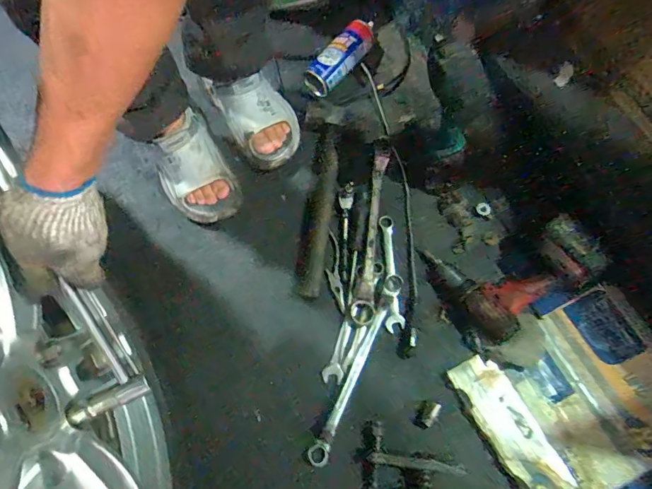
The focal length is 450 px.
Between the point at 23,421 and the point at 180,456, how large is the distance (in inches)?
12.34

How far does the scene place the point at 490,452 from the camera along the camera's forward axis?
73.7 centimetres

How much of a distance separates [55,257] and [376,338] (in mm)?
529

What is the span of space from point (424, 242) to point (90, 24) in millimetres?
667

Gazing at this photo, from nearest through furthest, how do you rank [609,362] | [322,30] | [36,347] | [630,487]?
[36,347], [630,487], [609,362], [322,30]

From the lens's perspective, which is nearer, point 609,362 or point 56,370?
point 56,370

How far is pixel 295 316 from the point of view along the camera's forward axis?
0.824 meters

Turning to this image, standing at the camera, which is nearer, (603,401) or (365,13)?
(603,401)

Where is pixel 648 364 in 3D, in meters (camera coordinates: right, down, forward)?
(0.537, 0.199, 0.751)

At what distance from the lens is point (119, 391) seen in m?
0.500

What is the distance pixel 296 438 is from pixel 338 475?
8.8cm

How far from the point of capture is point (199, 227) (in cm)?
87.4

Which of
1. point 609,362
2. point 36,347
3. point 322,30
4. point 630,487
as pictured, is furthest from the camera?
point 322,30

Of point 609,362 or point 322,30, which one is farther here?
point 322,30

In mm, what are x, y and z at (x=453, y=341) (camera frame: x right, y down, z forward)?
(223, 170, 791)

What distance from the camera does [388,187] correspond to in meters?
0.881

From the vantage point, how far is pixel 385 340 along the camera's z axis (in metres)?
0.794

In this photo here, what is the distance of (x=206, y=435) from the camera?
2.361 ft

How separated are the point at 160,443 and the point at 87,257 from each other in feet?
1.202

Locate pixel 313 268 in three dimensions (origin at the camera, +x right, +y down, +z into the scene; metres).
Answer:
(-0.023, 0.044, 0.845)

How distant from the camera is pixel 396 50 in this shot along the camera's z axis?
95.1cm

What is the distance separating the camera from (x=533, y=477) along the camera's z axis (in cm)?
71.8

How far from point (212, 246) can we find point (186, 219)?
0.242 feet
